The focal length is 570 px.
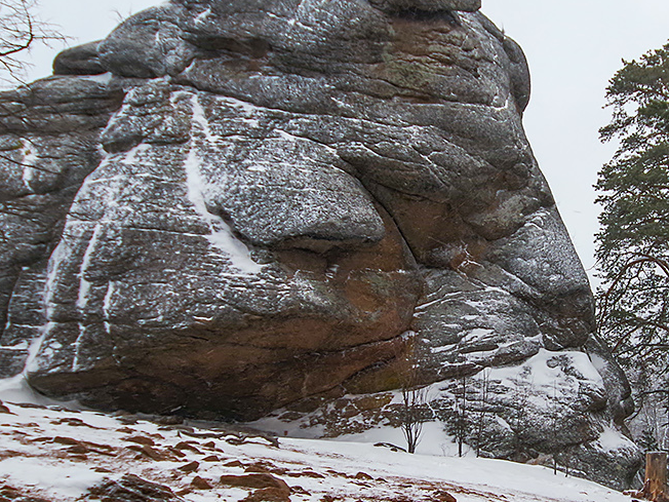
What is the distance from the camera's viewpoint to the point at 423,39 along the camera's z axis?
16.1 m

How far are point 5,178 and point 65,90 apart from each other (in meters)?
2.64

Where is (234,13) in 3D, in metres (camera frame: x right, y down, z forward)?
(-2.12, -5.60, 15.62)

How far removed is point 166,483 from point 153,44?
13.1 metres

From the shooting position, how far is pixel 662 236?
1399 cm

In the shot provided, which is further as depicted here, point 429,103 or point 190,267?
point 429,103

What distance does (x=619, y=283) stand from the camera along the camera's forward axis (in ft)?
48.3

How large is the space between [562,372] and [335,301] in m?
5.82

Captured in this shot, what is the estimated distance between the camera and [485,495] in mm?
6363

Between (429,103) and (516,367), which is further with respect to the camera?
(429,103)

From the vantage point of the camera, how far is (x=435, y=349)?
42.3 feet

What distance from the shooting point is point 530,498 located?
21.5 feet

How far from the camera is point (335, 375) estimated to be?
1232 cm

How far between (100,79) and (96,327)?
7.15 m

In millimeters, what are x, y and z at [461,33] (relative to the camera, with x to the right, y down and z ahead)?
(3732, -5894, 16348)

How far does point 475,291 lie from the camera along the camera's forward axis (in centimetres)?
1396

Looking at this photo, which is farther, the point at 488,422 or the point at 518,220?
the point at 518,220

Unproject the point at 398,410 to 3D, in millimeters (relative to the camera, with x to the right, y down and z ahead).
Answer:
(1495, 3502, 12068)

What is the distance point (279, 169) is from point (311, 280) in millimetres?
2610

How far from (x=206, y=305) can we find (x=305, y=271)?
214 cm

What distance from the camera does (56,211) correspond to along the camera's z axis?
1384cm
